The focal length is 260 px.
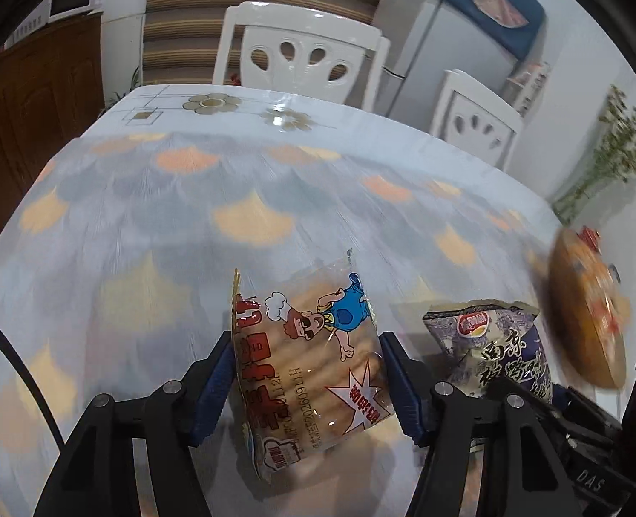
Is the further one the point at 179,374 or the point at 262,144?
the point at 262,144

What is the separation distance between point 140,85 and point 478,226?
1.744 metres

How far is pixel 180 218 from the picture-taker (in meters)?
0.161

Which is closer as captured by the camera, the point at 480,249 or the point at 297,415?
the point at 297,415

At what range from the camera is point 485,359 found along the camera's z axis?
11.2cm

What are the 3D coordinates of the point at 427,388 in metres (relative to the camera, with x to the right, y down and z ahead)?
(0.037, 0.043, 0.074)

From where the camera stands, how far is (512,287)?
0.760 ft

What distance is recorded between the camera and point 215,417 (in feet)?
0.246

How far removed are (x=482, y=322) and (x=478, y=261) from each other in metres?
0.139

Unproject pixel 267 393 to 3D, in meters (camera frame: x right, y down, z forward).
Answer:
(-0.019, 0.052, 0.091)

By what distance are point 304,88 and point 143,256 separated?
50.9cm

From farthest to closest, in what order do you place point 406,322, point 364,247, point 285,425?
point 364,247 → point 406,322 → point 285,425

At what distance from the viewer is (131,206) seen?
15.3cm

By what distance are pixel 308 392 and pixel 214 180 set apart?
169 mm

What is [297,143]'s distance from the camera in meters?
0.276

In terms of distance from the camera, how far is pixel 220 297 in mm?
139

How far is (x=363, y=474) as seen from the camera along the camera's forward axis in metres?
0.102

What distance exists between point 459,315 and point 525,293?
0.193m

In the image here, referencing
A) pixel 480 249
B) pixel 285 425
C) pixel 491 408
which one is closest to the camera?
pixel 491 408

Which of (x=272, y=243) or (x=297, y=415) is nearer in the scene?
(x=297, y=415)

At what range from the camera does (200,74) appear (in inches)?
43.82

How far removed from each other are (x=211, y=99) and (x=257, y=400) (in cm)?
38.3

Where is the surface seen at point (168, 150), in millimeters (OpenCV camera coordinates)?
(-137, -102, 200)
